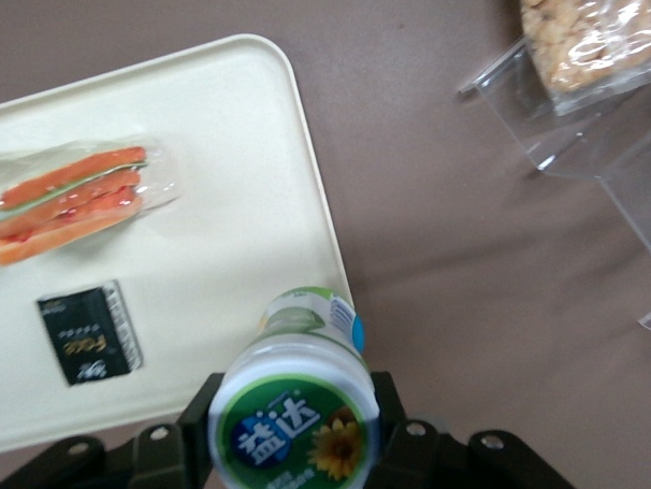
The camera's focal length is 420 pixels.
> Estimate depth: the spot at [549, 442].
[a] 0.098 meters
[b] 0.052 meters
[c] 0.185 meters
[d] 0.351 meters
d
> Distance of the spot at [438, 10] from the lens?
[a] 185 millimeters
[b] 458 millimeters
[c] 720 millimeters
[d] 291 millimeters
d
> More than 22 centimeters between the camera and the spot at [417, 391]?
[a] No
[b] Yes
b
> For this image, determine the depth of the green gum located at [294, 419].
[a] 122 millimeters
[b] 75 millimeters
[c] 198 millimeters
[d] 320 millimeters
a
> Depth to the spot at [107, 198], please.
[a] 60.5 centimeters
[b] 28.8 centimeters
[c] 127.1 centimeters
b
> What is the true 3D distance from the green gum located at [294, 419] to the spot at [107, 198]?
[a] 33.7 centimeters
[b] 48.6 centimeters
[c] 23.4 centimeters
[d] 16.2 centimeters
c
